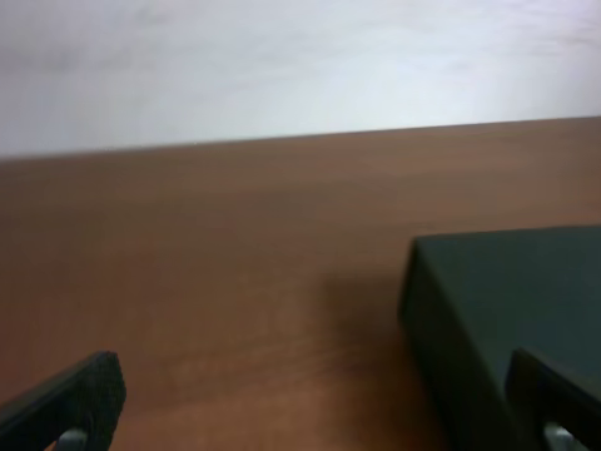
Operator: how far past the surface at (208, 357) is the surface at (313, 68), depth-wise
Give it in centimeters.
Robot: 27.3
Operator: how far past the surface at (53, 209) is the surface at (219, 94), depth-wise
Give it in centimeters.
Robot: 11.0
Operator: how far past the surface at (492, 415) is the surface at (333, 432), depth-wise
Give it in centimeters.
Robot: 6.2
